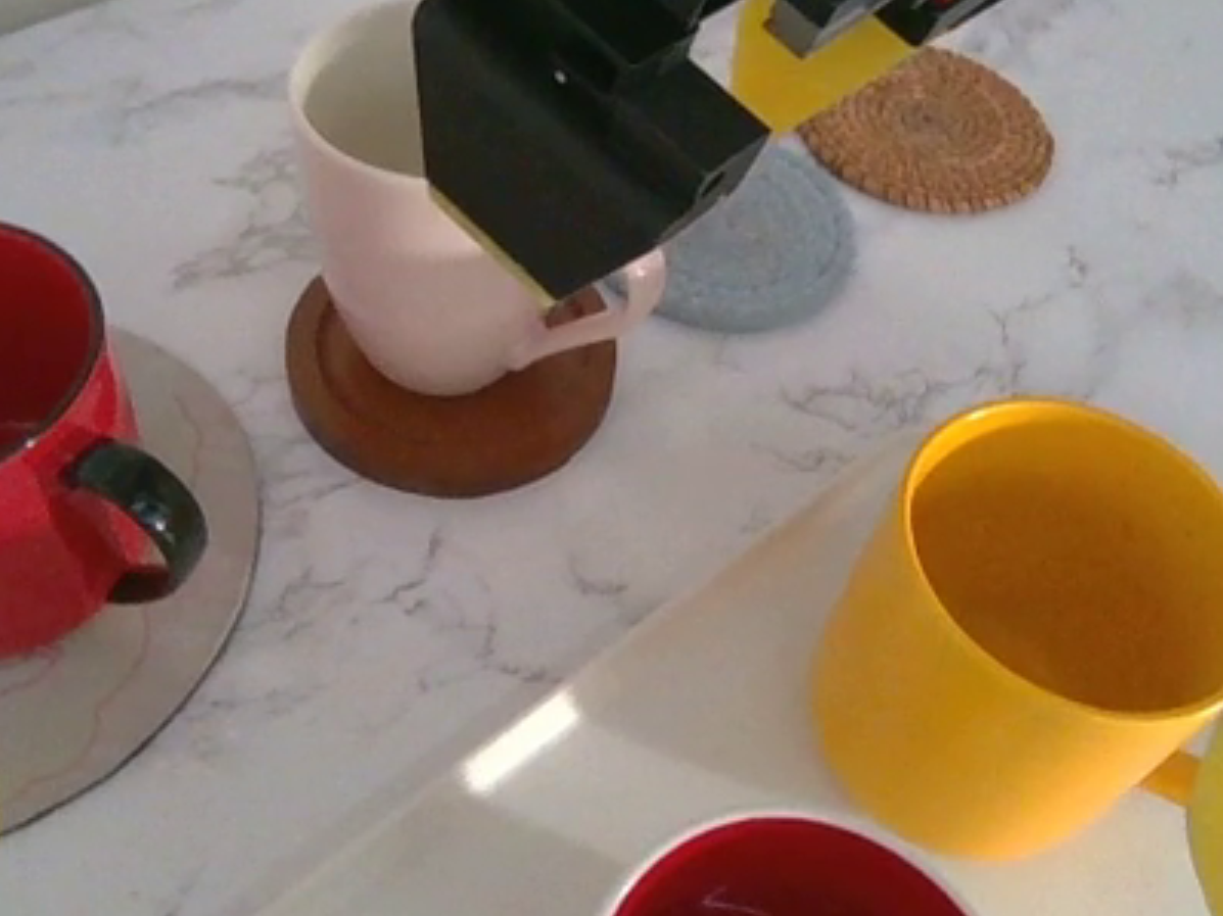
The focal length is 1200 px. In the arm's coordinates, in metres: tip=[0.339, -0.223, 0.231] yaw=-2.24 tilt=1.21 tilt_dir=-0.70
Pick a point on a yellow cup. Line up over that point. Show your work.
Yellow cup: pixel (1052, 614)
Spot straight below the gripper: below the image
Gap right in the image ≈ 0.140 m
Gap up in the image ≈ 0.126 m
Image right, in the arm's axes = (cos(yaw), sin(yaw)) = (cos(-2.24), sin(-2.24)) = (-0.620, -0.784)
Image up, in the arm's axes = (-sin(yaw), cos(yaw)) = (0.784, -0.620)
Move = gap right · image right + gap up · image up = 0.140 · (-0.620, -0.784) + 0.126 · (0.784, -0.620) = (0.012, -0.188) m
New position = tip + move = (0.339, -0.223) + (0.012, -0.188) = (0.351, -0.411) m
Length of the move = √(0.012² + (-0.188)²) = 0.188 m
Lined up to begin with (within 0.02 m)? 0.188 ≥ 0.02, so no
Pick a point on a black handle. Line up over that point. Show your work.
Black handle: pixel (111, 470)
Spot straight below the gripper: below the image
Gap right in the image ≈ -0.098 m
Gap up in the image ≈ 0.121 m
Image right, in the arm's axes = (cos(yaw), sin(yaw)) = (cos(-2.24), sin(-2.24)) = (-0.620, -0.784)
Image up, in the arm's axes = (-sin(yaw), cos(yaw)) = (0.784, -0.620)
Move = gap right · image right + gap up · image up = -0.098 · (-0.620, -0.784) + 0.121 · (0.784, -0.620) = (0.156, 0.002) m
New position = tip + move = (0.339, -0.223) + (0.156, 0.002) = (0.495, -0.221) m
Length of the move = √(0.156² + 0.002²) = 0.156 m
Lined up to begin with (within 0.02 m)? 0.156 ≥ 0.02, so no
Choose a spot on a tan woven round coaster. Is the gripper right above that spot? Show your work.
Tan woven round coaster: pixel (936, 139)
Spot straight below the gripper: below the image
Gap right in the image ≈ 0.157 m
Gap up in the image ≈ 0.361 m
Image right, in the arm's axes = (cos(yaw), sin(yaw)) = (cos(-2.24), sin(-2.24)) = (-0.620, -0.784)
Image up, in the arm's axes = (-sin(yaw), cos(yaw)) = (0.784, -0.620)
Move = gap right · image right + gap up · image up = 0.157 · (-0.620, -0.784) + 0.361 · (0.784, -0.620) = (0.186, -0.347) m
New position = tip + move = (0.339, -0.223) + (0.186, -0.347) = (0.525, -0.570) m
Length of the move = √(0.186² + (-0.347)²) = 0.394 m
Lined up (within 0.02 m)? 0.394 ≥ 0.02, so no
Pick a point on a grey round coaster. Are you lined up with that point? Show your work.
Grey round coaster: pixel (767, 261)
Spot straight below the gripper: below the image
Gap right in the image ≈ 0.079 m
Gap up in the image ≈ 0.281 m
Image right, in the arm's axes = (cos(yaw), sin(yaw)) = (cos(-2.24), sin(-2.24)) = (-0.620, -0.784)
Image up, in the arm's axes = (-sin(yaw), cos(yaw)) = (0.784, -0.620)
Move = gap right · image right + gap up · image up = 0.079 · (-0.620, -0.784) + 0.281 · (0.784, -0.620) = (0.171, -0.236) m
New position = tip + move = (0.339, -0.223) + (0.171, -0.236) = (0.510, -0.459) m
Length of the move = √(0.171² + (-0.236)²) = 0.291 m
Lined up (within 0.02 m)? 0.291 ≥ 0.02, so no
